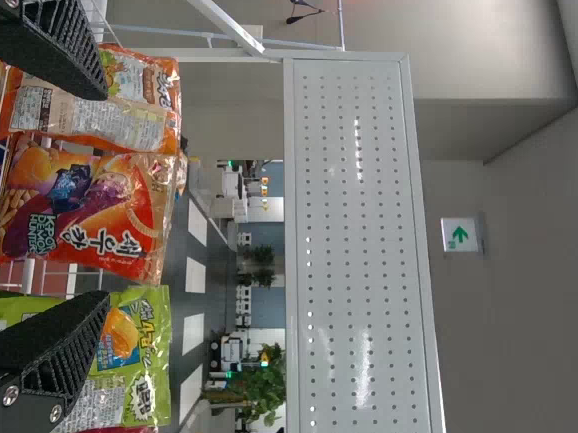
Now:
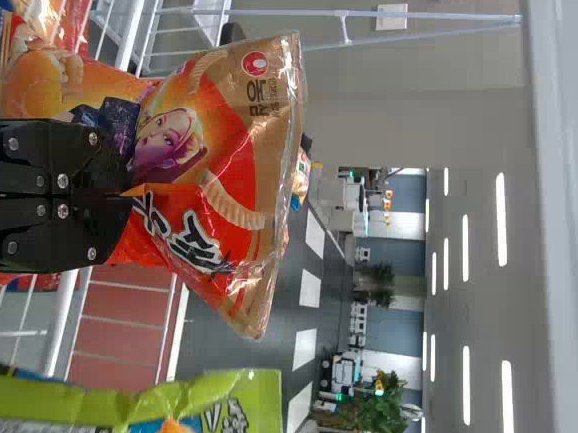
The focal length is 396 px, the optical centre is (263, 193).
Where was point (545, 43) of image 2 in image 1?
[289, 116]
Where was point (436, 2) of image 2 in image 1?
[285, 27]
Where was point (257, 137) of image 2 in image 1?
[152, 175]
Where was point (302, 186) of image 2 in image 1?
[181, 180]
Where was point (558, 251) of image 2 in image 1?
[290, 214]
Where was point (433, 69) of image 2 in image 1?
[283, 82]
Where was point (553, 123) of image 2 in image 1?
[291, 155]
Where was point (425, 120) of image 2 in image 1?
[281, 122]
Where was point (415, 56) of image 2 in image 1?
[269, 71]
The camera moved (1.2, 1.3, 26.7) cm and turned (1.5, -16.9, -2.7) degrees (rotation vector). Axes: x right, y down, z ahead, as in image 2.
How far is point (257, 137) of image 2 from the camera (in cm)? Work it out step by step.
In image 1: (152, 175)
Lens distortion: small
Without the rotation = (152, 175) rotated by (-1.5, 16.9, 2.7) degrees = (272, 184)
Shift in y = 184 - 137 = 47 px
Pixels from centre = 184 - 193 = -9 px
Depth = (focal length * move down - pixels from centre * move ahead) / shift = (396 * 1.3 - (-9) * 26.7) / 47 = (514.8 - (-240.3)) / 47 = 755.1 / 47 = 16.1 cm
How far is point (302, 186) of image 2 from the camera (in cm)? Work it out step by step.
In image 1: (181, 180)
Lens distortion: small
Without the rotation = (181, 180) rotated by (-1.5, 16.9, 2.7) degrees = (299, 190)
Shift in y = 190 - 186 = 4 px, too small to triangulate
Estimated depth ≈ 150.0 cm
